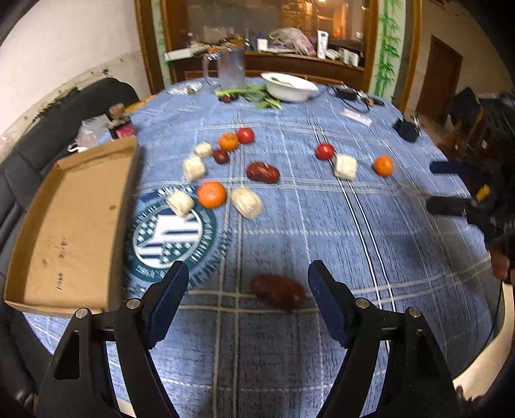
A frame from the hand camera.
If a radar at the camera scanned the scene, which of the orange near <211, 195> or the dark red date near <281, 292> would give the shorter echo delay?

the dark red date

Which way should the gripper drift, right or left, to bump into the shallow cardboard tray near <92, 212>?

left

